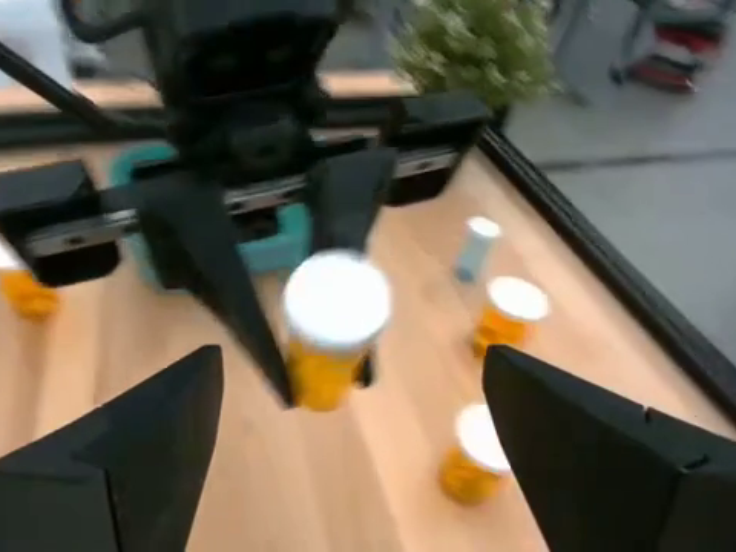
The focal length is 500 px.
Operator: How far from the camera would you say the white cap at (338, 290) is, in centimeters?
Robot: 12.6
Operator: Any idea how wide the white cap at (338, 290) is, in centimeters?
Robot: 2.7
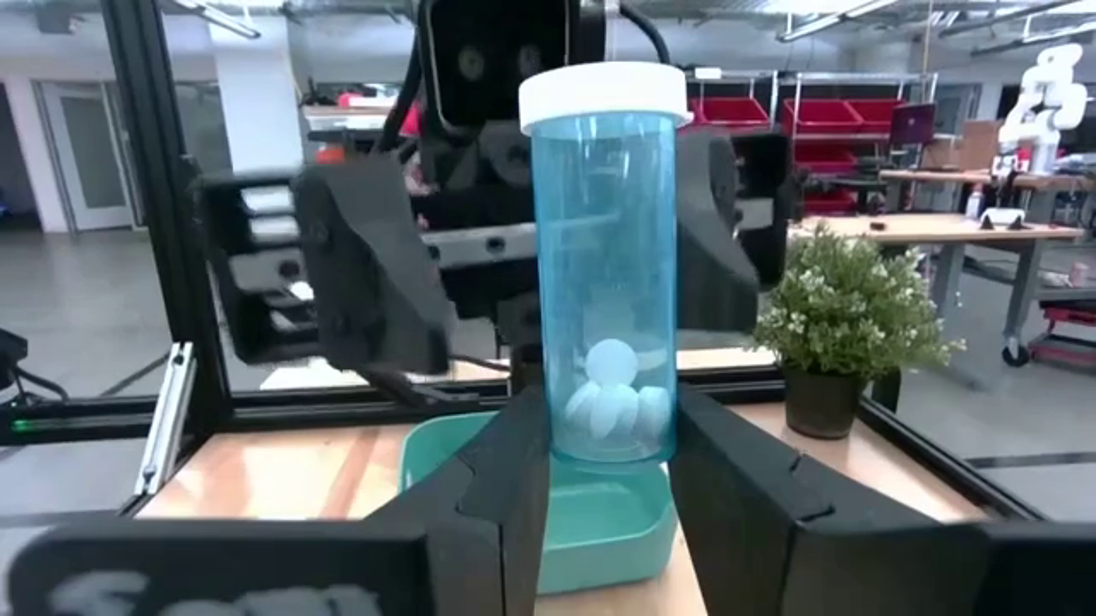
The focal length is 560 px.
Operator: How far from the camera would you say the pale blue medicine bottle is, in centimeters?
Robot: 8.3
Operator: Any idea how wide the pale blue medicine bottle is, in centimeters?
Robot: 2.2
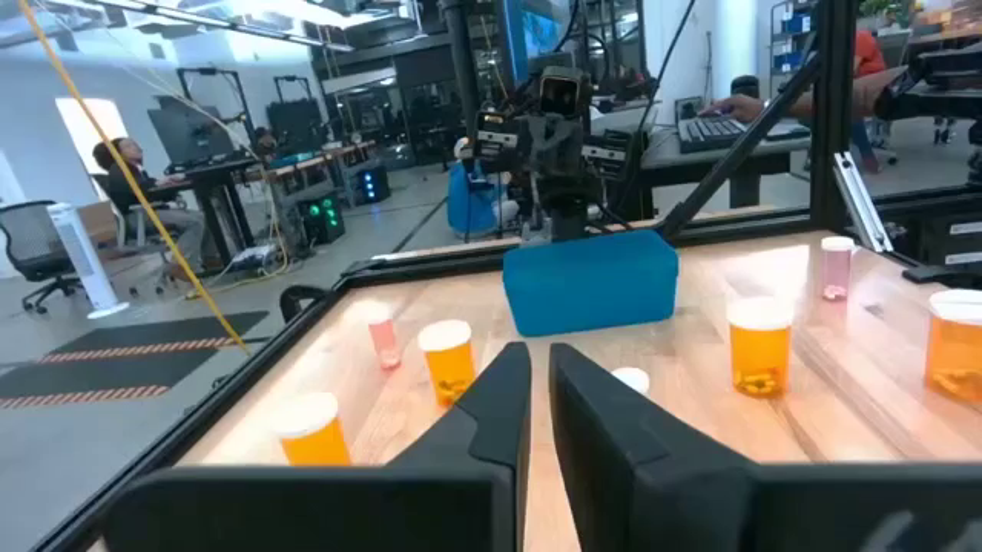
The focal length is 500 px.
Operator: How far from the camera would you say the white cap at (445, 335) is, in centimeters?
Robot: 42.6
